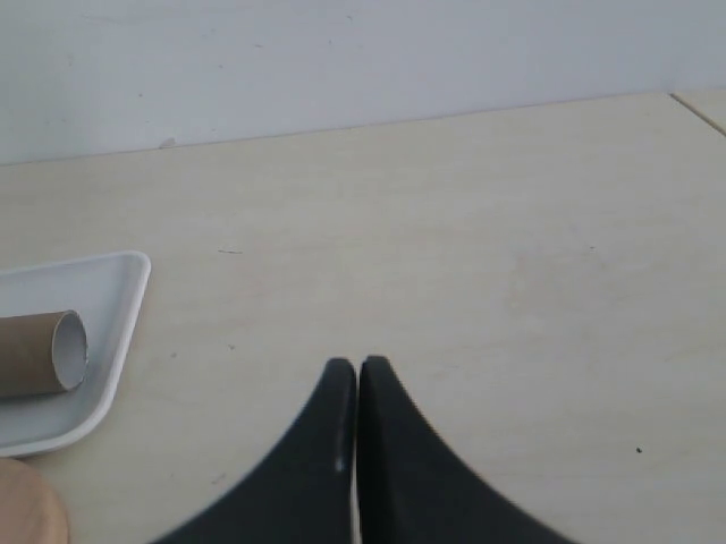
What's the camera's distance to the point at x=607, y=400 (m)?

0.31

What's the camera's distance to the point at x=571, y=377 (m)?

0.33

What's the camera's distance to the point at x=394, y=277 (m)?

0.42

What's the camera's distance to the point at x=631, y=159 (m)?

0.53

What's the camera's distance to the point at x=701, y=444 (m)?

0.29

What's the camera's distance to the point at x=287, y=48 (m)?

0.61

